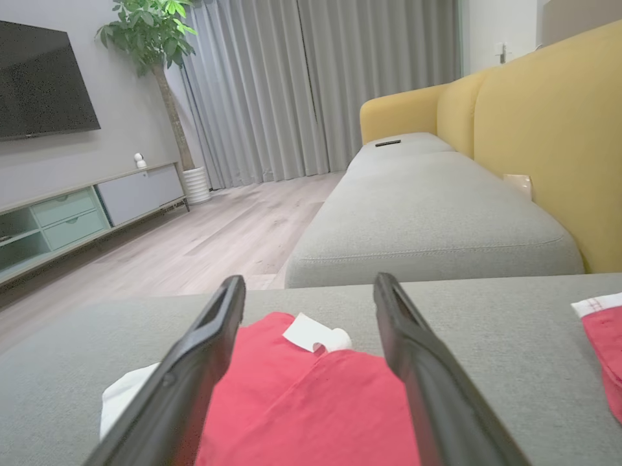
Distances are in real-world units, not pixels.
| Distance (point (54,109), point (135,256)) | 126 cm |
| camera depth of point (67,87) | 236 cm |
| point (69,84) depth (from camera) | 238 cm |
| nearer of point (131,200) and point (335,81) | Point (131,200) |
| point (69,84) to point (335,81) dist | 242 cm |
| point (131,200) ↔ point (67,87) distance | 94 cm |
